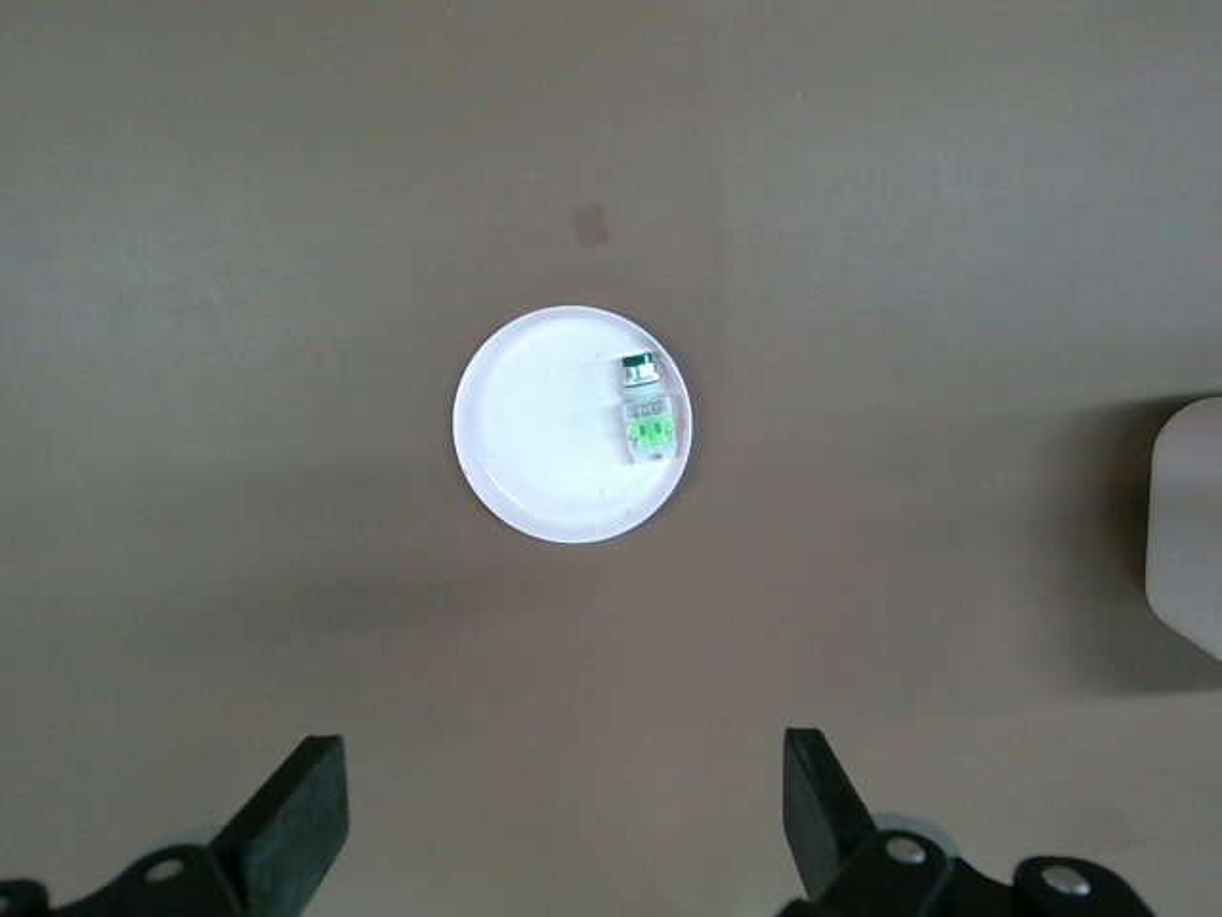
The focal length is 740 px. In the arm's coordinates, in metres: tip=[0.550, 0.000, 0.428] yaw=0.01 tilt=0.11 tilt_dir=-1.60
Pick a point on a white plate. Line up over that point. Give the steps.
White plate: at (541, 444)
Spot straight below the gripper: (606, 438)
Error right in the picture ≈ -0.052 m
Error up in the picture ≈ -0.003 m
Picture right, in the arm's axes = (cos(yaw), sin(yaw)) = (cos(0.01), sin(0.01)) = (1.000, 0.010)
Picture up, in the arm's axes = (-sin(yaw), cos(yaw)) = (-0.010, 1.000)
Move = error right × picture right + error up × picture up = -0.052 × (1.000, 0.010) + (-0.003) × (-0.010, 1.000) = (-0.052, -0.004) m
Goal = tip + move = (0.550, 0.000) + (-0.052, -0.004) = (0.498, -0.004) m
Length of the move = √((-0.052)² + (-0.004)²) = 0.052 m
Lined up before moving (within 0.02 m)? 0.052 ≥ 0.02, so no
